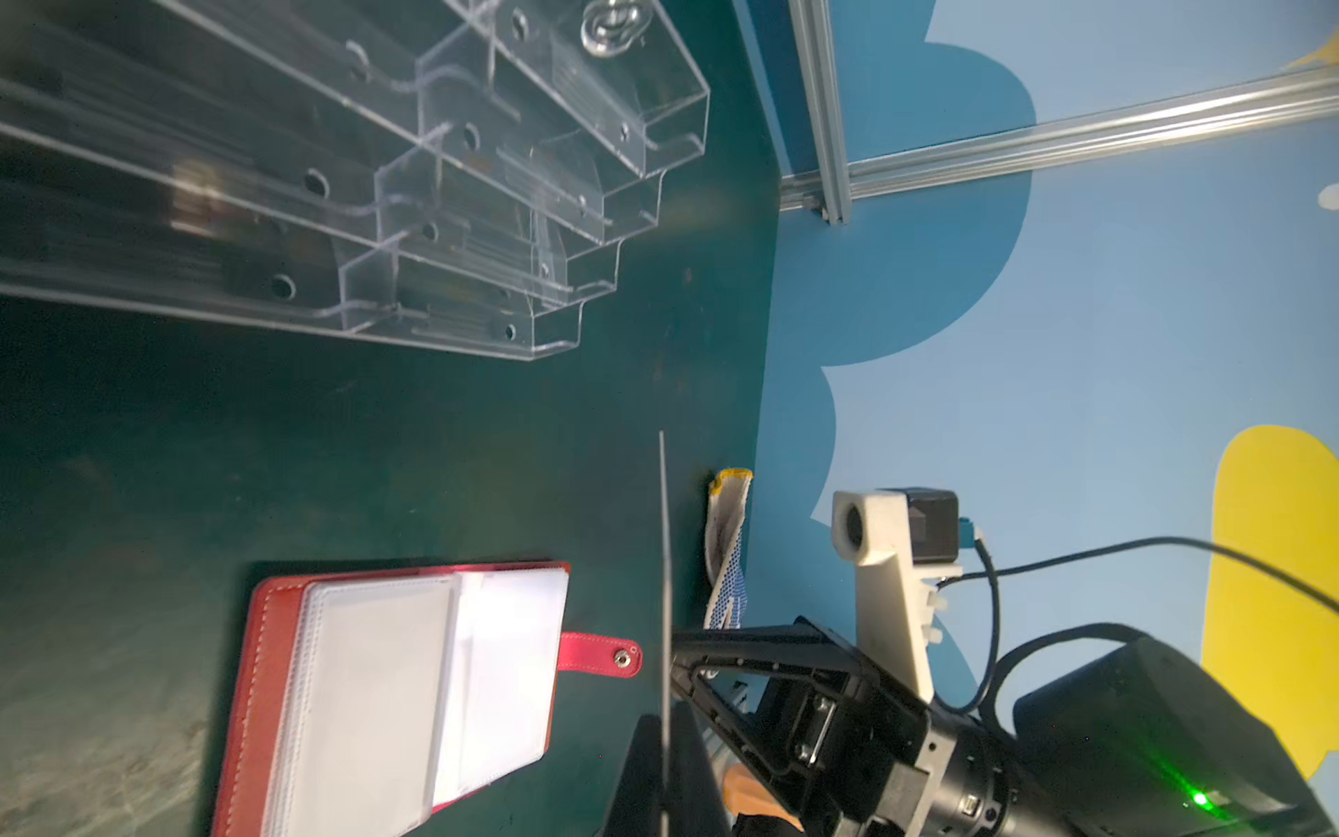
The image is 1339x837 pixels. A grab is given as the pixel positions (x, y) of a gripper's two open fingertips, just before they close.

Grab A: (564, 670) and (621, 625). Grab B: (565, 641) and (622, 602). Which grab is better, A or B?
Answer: A

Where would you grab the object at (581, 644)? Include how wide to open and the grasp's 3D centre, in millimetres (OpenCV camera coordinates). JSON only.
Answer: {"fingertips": [[595, 698], [596, 606]], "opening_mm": 58, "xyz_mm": [-42, 124, 298]}

